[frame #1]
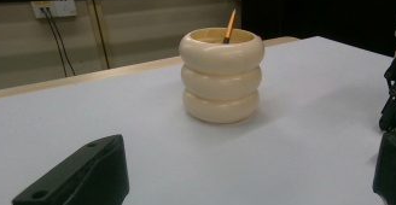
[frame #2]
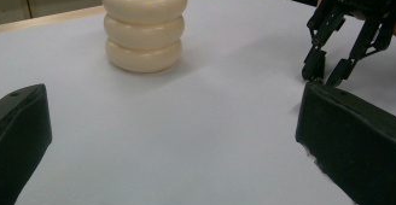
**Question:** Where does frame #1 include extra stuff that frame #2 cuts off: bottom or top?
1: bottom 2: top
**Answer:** 2

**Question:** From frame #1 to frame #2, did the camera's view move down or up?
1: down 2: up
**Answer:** 1

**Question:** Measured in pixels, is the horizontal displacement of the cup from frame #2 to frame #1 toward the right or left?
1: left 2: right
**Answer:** 2

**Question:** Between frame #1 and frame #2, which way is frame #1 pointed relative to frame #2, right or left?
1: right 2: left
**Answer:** 2

